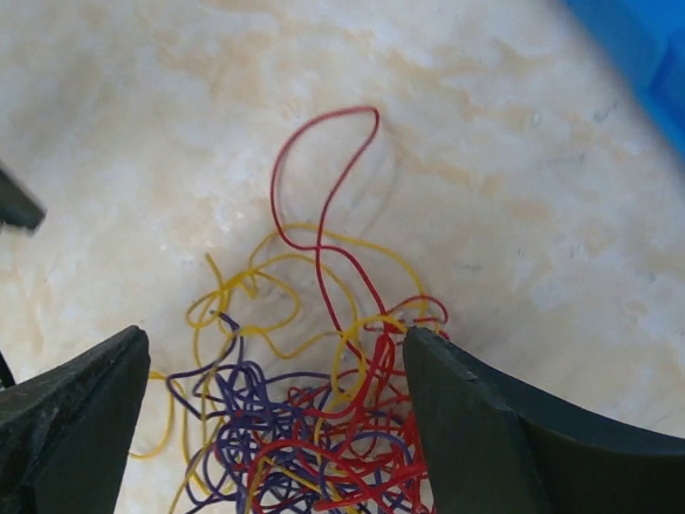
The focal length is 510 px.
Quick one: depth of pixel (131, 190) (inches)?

Roughly 11 in.

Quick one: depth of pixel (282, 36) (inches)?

Roughly 10 in.

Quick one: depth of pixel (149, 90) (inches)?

Roughly 11 in.

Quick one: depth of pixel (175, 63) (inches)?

Roughly 11 in.

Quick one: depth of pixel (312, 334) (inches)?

Roughly 9 in.

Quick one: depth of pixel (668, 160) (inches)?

Roughly 8 in.

